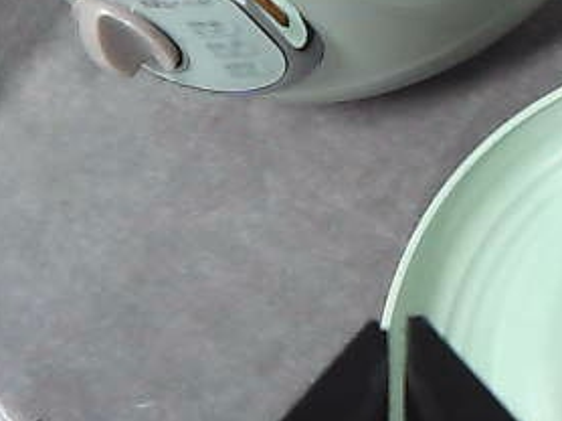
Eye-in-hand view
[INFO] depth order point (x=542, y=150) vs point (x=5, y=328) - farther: point (x=5, y=328)
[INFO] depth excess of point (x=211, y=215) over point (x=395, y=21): 9.2 centimeters
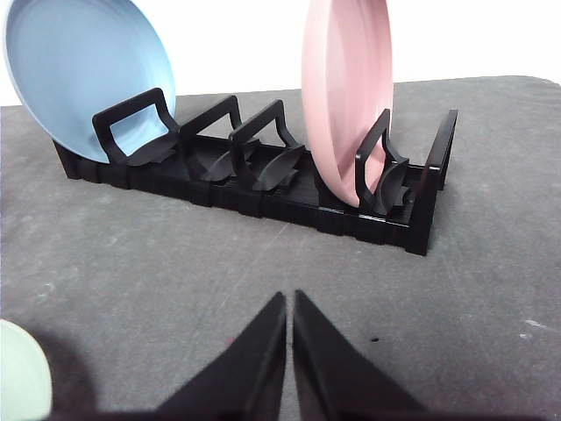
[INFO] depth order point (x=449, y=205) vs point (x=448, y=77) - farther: point (x=448, y=77)
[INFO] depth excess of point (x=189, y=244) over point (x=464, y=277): 5.2 centimeters
